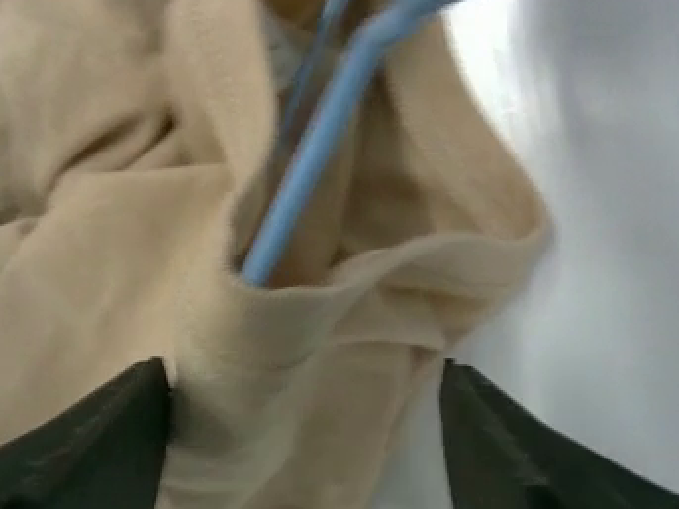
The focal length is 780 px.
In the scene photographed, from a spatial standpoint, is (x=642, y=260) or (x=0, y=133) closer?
(x=642, y=260)

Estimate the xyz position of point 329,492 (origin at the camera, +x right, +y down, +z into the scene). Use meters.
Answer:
(-0.003, 0.078, 0.251)

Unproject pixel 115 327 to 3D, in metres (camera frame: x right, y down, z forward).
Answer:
(-0.058, 0.019, 0.201)

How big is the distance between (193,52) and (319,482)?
143 millimetres

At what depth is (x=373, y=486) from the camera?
0.26m

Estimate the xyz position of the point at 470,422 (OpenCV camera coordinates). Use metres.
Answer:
(0.022, 0.029, 0.132)

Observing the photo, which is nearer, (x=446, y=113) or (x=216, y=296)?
(x=216, y=296)

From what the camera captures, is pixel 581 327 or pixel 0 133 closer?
pixel 581 327

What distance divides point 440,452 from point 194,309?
0.14 meters

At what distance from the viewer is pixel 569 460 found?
0.10 m

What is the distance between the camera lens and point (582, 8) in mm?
224

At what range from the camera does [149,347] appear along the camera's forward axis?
20.0 cm

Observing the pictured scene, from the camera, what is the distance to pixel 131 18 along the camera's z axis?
210 mm

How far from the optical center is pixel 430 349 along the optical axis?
242 mm

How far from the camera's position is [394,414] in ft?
0.81

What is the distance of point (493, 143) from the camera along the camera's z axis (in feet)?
0.77

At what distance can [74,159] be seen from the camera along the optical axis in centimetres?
20.8

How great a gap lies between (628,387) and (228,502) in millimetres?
127

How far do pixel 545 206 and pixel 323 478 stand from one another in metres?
0.11

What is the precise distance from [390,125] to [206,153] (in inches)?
2.70

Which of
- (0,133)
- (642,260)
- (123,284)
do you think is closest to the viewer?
(123,284)

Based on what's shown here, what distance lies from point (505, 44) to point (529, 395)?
0.353 ft

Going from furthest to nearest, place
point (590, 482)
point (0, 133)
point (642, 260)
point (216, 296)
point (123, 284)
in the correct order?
1. point (0, 133)
2. point (642, 260)
3. point (123, 284)
4. point (216, 296)
5. point (590, 482)
